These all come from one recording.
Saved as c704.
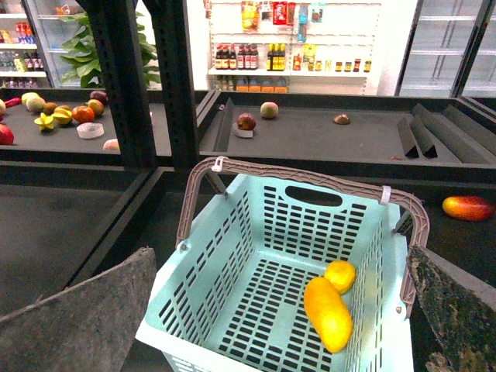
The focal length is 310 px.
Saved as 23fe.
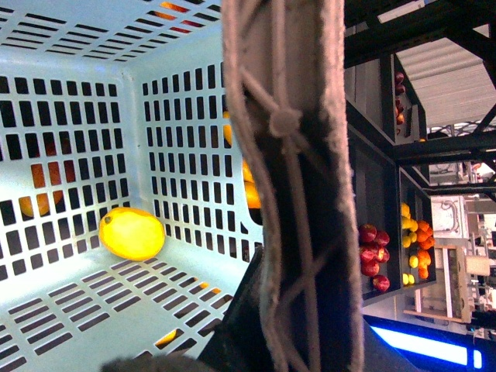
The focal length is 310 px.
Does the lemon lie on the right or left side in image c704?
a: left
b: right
b
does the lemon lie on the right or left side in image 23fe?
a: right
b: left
b
